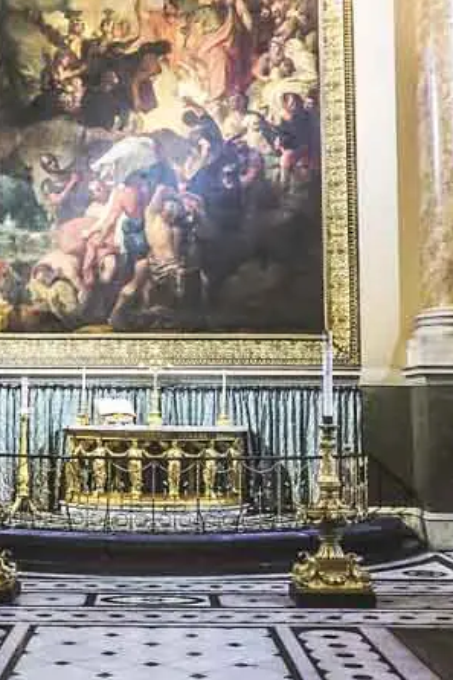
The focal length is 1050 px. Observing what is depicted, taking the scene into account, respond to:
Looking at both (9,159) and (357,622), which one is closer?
(357,622)

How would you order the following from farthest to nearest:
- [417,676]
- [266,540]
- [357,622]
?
[266,540], [357,622], [417,676]

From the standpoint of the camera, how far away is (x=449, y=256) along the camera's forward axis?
11.8 meters

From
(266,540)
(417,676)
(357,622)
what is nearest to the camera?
(417,676)

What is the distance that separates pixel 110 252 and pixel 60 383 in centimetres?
164

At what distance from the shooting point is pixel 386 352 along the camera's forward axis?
40.6ft

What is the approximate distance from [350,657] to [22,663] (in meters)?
1.88

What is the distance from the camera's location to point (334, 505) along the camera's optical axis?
760cm

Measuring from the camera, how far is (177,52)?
12533mm

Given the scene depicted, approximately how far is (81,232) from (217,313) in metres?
1.86

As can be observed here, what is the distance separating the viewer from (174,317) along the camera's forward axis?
1222cm

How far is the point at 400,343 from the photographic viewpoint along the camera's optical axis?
12326 millimetres

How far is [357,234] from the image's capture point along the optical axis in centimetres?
1246

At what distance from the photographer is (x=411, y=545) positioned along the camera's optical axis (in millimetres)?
10681

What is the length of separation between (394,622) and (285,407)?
5036 mm

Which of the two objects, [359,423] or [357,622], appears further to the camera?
[359,423]

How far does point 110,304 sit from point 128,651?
634 centimetres

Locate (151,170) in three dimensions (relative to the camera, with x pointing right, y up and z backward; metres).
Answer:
(-0.89, 2.03, -12.39)

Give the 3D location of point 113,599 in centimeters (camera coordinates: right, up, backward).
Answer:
(-85, -194, -798)

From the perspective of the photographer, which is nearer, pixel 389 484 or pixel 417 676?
pixel 417 676

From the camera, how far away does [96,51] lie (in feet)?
41.0

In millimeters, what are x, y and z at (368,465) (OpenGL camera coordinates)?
(1591, -1409, -12125)

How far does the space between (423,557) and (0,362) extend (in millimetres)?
5116
